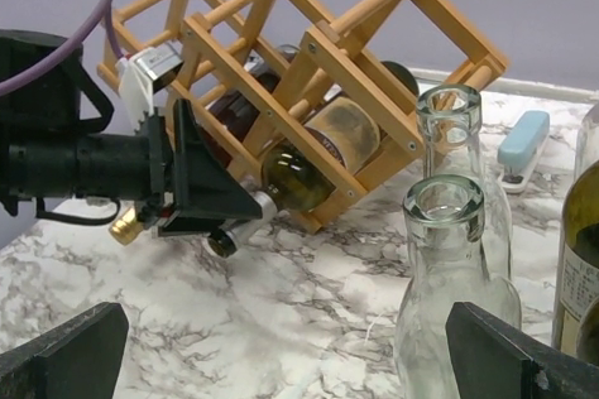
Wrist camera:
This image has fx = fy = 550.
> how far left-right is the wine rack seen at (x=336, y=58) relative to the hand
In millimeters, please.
27 millimeters right.
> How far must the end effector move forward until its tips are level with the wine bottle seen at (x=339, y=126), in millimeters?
355 millimeters.
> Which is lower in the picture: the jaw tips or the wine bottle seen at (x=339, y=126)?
The jaw tips.
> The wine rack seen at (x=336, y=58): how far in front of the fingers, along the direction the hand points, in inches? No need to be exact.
11 inches.
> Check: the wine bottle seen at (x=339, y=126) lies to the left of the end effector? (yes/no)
No.
